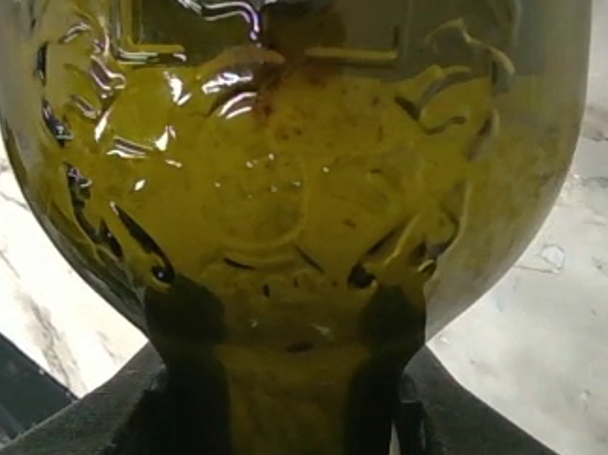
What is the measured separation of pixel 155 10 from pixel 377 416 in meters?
0.06

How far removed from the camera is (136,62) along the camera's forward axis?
0.273 feet

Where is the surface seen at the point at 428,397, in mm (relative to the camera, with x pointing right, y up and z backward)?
(15, -21, -101)

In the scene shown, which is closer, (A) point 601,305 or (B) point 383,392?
(B) point 383,392

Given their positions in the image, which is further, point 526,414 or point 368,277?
point 526,414

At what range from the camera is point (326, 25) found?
0.253ft

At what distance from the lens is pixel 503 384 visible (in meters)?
0.23

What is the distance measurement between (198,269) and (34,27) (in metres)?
0.03

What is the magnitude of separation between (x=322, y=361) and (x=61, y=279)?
10.81 inches

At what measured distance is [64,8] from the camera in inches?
3.37

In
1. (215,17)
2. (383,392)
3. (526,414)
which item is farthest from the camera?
(526,414)

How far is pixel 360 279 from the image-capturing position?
8.9cm

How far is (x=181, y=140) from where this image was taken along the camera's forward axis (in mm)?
84

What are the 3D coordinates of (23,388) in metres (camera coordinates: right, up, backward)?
(-0.135, -0.077, -0.396)

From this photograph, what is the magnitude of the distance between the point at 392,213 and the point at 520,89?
1.9cm

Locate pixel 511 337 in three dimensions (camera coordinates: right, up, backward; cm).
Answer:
(5.6, -3.0, -21.9)

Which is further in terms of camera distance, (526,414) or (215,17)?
(526,414)

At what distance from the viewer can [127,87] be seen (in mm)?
84

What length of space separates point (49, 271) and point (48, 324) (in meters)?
0.03

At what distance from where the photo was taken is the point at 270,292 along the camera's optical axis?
90 millimetres

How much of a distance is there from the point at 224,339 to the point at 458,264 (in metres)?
0.03

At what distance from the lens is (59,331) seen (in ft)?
1.19

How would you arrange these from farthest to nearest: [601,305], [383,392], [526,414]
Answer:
[526,414], [601,305], [383,392]
